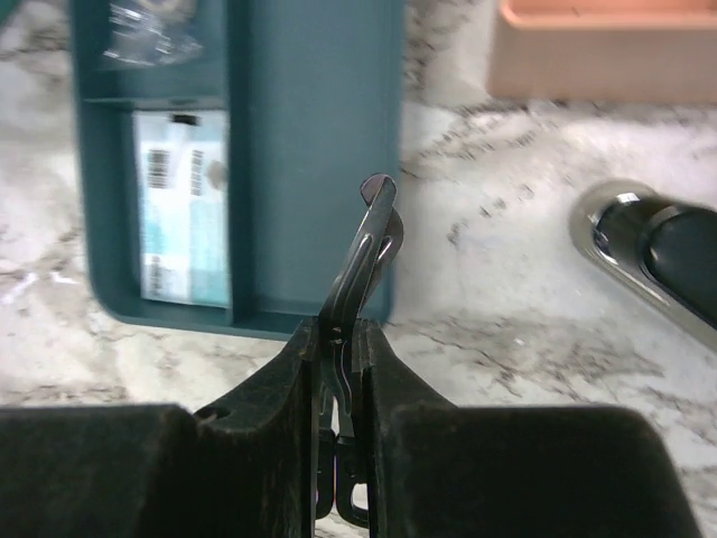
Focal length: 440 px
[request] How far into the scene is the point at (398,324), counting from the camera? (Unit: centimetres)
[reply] Roughly 21.7 cm.
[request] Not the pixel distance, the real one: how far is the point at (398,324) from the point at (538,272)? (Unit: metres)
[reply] Estimated: 0.069 m.
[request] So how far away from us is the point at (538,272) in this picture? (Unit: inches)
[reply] Approximately 7.8 in.
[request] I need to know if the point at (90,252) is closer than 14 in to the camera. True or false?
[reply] true
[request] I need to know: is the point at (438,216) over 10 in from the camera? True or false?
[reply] false
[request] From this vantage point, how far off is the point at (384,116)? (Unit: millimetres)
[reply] The depth is 200 mm.
